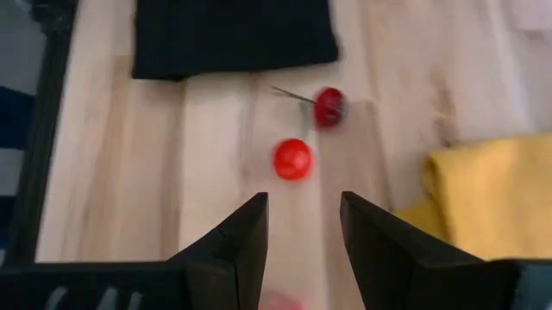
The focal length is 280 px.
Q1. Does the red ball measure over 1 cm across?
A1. Yes

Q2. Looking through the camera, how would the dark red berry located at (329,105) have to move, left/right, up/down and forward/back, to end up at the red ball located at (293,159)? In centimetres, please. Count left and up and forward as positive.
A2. [2.1, -3.2, -0.4]

